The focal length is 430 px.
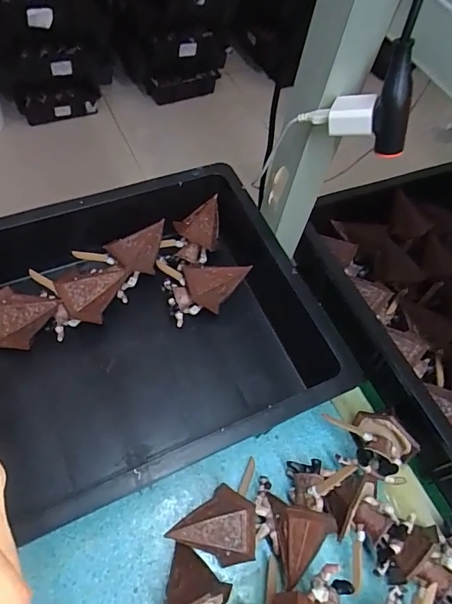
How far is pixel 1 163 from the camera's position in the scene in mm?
1725

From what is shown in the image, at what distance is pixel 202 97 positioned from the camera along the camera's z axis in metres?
1.711

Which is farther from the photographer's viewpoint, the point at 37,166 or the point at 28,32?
the point at 37,166

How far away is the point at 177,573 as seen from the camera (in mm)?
370

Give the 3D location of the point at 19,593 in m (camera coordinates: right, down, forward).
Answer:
(-0.071, 0.100, 0.147)

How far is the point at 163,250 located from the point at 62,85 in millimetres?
1331

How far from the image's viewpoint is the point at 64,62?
1.418 metres

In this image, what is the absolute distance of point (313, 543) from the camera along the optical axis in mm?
378

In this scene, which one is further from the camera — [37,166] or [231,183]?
[37,166]

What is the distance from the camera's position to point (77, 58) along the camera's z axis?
155.2 centimetres

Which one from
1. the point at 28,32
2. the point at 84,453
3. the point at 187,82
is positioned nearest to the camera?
the point at 84,453

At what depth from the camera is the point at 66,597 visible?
380 millimetres

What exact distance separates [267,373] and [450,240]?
343 millimetres

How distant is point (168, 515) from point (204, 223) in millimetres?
324

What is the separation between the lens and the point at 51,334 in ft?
1.578

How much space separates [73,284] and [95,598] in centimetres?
29.8

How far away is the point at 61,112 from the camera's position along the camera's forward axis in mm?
1599

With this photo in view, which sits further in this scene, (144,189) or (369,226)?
(369,226)

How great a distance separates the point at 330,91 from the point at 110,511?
1.384ft

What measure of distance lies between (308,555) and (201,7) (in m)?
1.585

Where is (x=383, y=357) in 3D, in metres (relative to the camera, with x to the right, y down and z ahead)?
(0.172, 0.061, 0.469)

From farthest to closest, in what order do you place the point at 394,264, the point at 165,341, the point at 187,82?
1. the point at 187,82
2. the point at 394,264
3. the point at 165,341

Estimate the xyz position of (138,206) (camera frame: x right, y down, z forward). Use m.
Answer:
(-0.102, -0.112, 0.503)
